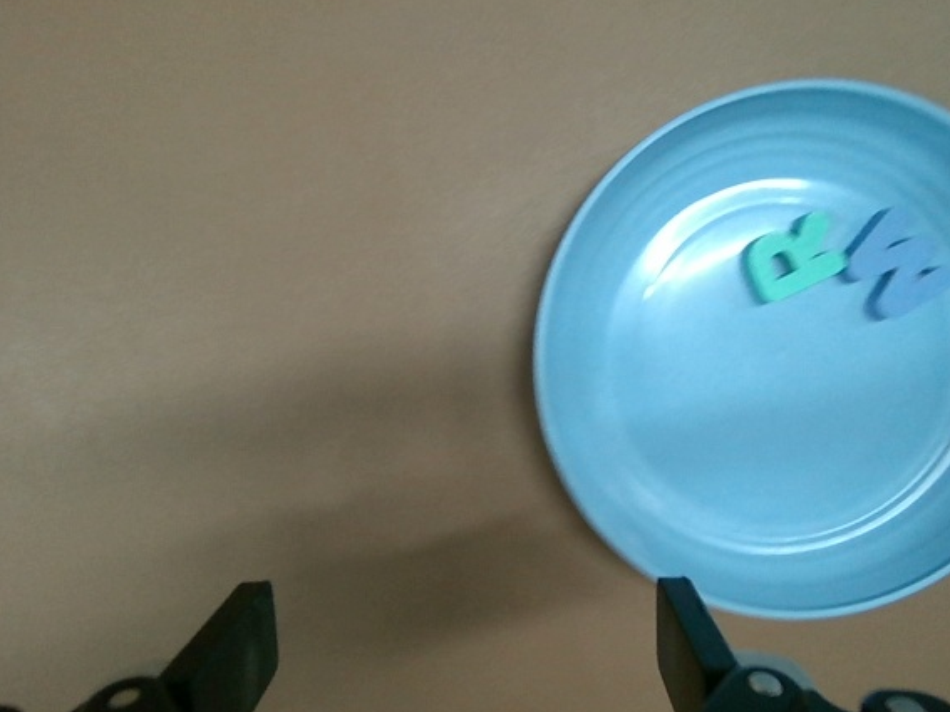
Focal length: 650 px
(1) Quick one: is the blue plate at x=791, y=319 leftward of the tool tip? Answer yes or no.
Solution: no
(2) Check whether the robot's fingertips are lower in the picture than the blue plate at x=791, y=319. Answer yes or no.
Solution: yes
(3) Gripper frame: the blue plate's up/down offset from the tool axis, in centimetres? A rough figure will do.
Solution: 6 cm up
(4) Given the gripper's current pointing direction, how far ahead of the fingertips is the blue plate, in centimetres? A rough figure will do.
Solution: 10 cm
